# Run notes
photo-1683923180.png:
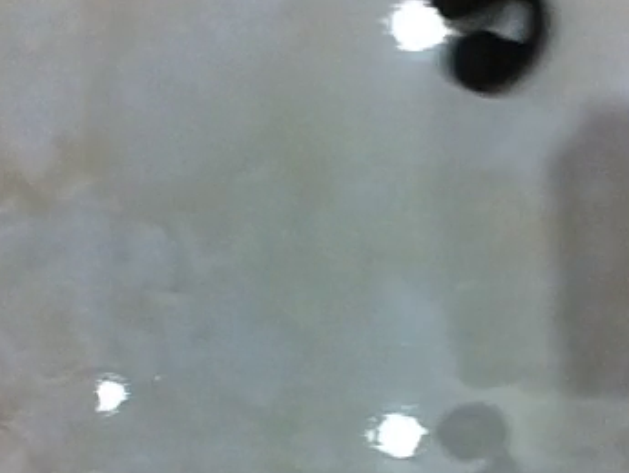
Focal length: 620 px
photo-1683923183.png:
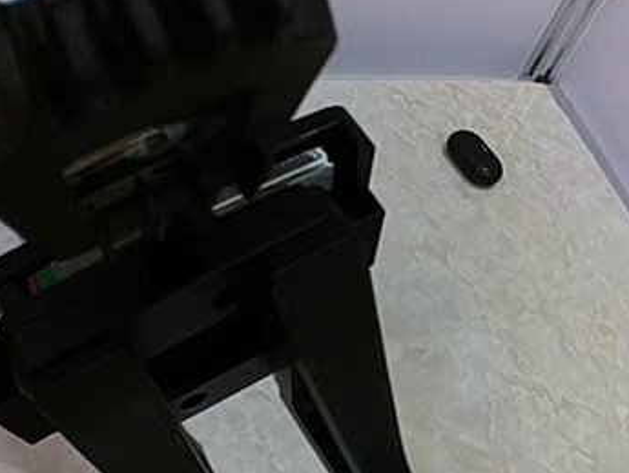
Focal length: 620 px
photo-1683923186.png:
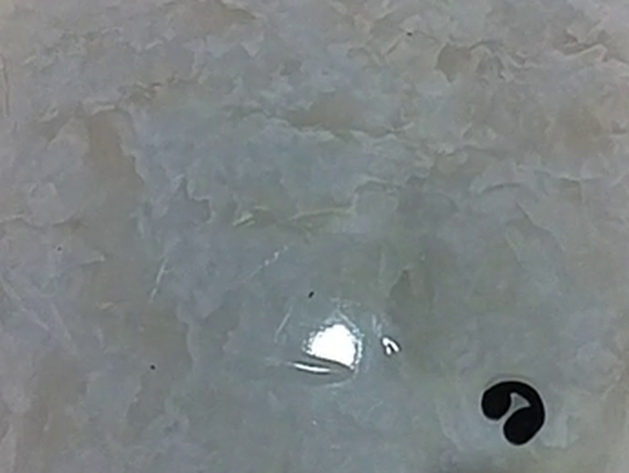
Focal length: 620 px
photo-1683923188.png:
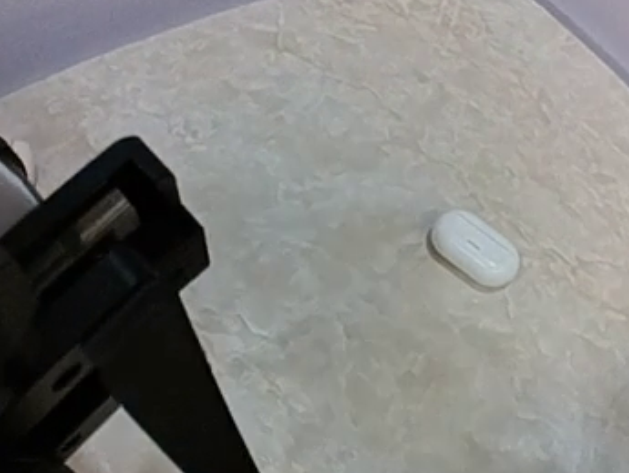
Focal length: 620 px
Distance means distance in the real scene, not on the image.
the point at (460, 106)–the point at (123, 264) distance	456 mm.
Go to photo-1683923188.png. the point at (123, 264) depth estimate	109 mm.
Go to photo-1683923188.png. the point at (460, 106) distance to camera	520 mm.
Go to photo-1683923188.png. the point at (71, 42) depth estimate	562 mm.
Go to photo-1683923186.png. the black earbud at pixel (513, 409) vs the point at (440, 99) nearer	The black earbud at pixel (513, 409).
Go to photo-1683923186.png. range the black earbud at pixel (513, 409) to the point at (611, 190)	111 mm.
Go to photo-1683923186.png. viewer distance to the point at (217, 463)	247 mm.
